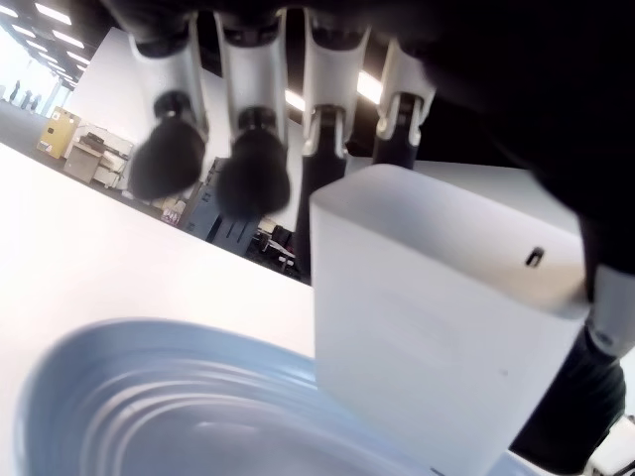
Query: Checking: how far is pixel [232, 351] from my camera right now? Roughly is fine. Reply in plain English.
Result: About 16 cm.
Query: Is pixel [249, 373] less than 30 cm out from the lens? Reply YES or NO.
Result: YES
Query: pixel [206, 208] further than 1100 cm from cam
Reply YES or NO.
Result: NO
